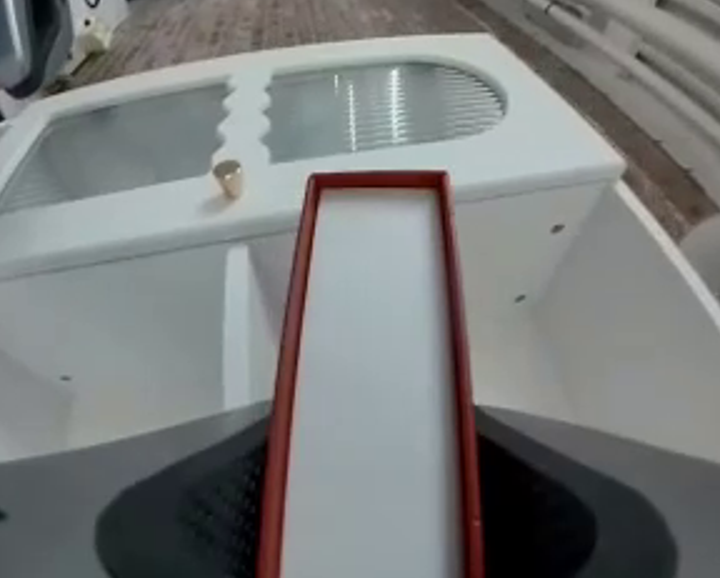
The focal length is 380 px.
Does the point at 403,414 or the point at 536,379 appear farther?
the point at 536,379

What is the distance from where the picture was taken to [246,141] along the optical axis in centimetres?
30.5

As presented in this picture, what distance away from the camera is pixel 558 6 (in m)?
0.986

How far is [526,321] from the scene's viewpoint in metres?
0.464

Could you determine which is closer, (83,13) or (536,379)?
(536,379)

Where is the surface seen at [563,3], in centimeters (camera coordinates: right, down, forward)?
(73.2, -99.8, 99.8)

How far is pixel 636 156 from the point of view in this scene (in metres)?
0.782

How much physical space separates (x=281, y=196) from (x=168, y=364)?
25.8 cm

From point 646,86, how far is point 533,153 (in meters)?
0.922

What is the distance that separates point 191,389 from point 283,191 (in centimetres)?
30.1

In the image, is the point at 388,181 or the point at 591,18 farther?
the point at 591,18

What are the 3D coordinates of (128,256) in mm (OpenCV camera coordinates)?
(-168, -19, 253)

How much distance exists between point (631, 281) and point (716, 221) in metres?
0.246

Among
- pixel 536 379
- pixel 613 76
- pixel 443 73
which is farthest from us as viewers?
pixel 613 76

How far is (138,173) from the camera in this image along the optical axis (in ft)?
0.969

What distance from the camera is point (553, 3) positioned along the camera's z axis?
999mm

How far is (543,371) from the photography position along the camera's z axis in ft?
1.429

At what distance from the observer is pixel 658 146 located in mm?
806

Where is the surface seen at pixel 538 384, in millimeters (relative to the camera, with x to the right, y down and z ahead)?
(212, 120, 430)

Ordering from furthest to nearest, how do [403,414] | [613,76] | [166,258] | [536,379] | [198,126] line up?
1. [613,76]
2. [536,379]
3. [198,126]
4. [166,258]
5. [403,414]

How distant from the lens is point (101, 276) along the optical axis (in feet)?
0.866

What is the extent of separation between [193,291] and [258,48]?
1.251 meters

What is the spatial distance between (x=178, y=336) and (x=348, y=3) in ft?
5.638
